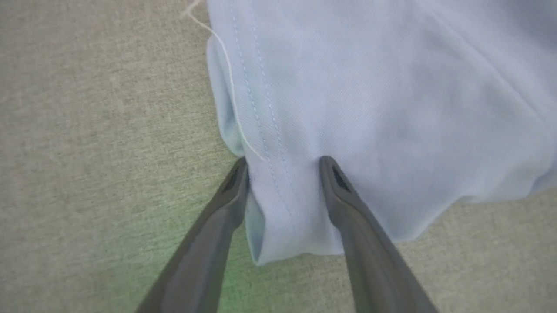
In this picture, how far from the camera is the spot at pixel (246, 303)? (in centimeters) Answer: 8.7 cm.
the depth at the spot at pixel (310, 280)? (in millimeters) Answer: 88 mm.
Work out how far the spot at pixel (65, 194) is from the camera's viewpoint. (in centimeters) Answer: 8.9 cm.
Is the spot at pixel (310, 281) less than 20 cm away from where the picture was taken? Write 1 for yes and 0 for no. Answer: 1
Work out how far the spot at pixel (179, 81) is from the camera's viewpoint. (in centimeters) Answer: 9.4 cm.
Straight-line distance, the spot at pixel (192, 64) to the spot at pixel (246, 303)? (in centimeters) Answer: 10.5 cm.
